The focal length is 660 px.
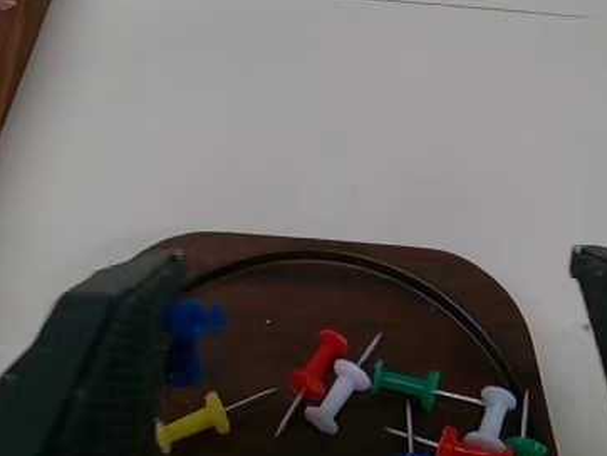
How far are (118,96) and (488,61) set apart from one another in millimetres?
120

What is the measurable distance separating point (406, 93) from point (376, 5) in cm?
4.4

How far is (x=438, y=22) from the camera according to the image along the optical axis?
0.225 m

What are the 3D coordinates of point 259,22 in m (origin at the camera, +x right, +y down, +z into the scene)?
(-0.014, -0.066, 0.210)

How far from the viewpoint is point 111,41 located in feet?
0.633

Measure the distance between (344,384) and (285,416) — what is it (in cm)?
1.4

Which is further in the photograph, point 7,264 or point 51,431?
point 7,264

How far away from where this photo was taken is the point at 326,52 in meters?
0.207

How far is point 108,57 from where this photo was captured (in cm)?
18.8

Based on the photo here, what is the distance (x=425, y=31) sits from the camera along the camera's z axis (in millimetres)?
221

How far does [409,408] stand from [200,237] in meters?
0.060

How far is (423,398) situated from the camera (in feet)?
0.457

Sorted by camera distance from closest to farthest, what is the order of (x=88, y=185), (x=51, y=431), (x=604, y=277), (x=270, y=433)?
1. (x=51, y=431)
2. (x=604, y=277)
3. (x=270, y=433)
4. (x=88, y=185)

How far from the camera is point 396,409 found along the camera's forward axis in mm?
139

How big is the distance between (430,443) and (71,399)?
0.091m

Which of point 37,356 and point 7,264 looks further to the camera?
point 7,264

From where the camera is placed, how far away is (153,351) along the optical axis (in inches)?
3.35

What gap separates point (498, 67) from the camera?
0.215 meters

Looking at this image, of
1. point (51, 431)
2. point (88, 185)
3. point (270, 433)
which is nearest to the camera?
point (51, 431)

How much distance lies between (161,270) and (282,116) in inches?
4.07

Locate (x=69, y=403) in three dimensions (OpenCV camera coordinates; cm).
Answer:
(-2.2, 1.6, 6.2)

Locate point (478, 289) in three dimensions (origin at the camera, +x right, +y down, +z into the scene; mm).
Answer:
(41, 14, 154)

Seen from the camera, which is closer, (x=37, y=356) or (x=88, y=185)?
(x=37, y=356)
